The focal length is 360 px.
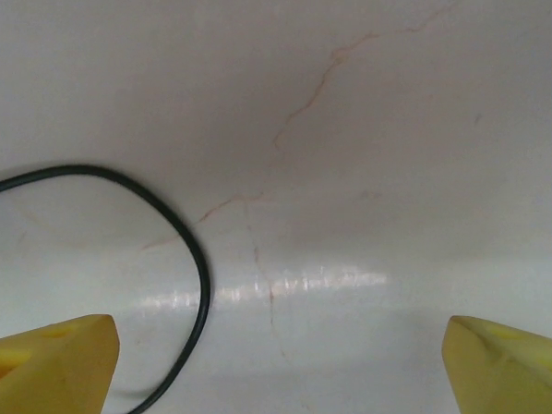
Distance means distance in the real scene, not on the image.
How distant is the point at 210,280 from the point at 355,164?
0.059 metres

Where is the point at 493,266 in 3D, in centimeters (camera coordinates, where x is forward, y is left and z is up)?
(11.2, -6.8, -1.9)

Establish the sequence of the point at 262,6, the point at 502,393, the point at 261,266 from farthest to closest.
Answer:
1. the point at 261,266
2. the point at 262,6
3. the point at 502,393

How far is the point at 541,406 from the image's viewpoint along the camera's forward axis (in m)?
0.062

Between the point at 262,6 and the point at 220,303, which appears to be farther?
the point at 220,303

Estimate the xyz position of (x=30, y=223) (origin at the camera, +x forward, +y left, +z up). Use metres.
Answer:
(0.115, 0.079, -0.005)

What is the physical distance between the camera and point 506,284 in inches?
4.48

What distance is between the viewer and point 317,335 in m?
0.123

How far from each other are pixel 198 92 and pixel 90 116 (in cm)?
3.3

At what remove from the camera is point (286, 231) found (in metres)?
0.112

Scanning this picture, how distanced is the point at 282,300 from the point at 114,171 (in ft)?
0.217

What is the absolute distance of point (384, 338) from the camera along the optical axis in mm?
122

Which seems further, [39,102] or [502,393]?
[39,102]

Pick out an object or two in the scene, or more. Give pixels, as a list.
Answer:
- cable (202, 279)

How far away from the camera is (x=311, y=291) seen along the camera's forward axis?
0.118 m

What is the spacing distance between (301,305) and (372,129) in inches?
2.36

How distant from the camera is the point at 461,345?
0.286ft

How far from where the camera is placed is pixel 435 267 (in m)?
0.113
